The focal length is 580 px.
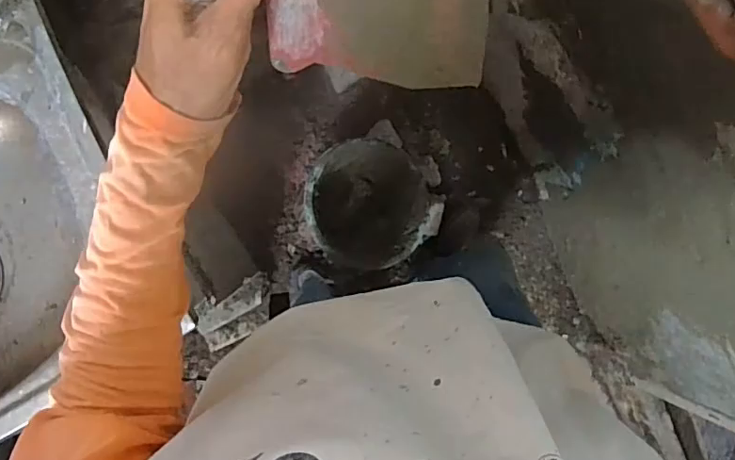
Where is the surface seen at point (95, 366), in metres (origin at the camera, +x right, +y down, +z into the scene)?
(-0.178, 0.090, 0.345)

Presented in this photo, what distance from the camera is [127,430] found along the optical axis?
340mm

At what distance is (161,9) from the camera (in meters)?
0.27

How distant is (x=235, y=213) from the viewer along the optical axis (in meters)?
1.40

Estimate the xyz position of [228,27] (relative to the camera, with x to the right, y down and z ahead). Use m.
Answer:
(-0.069, -0.100, 0.270)

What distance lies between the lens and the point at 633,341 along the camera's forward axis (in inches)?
48.68

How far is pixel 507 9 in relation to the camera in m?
1.07

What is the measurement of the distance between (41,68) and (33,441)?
432 mm

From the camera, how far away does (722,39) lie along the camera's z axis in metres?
0.26

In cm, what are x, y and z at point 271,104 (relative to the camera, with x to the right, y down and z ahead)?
(-23.2, -30.2, 137.1)

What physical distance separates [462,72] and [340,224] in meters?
1.03

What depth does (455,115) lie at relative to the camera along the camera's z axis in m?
1.46

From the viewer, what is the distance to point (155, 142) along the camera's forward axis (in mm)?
304

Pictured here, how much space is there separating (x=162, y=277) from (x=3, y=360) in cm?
50.7

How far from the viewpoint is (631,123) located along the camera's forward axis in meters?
0.85
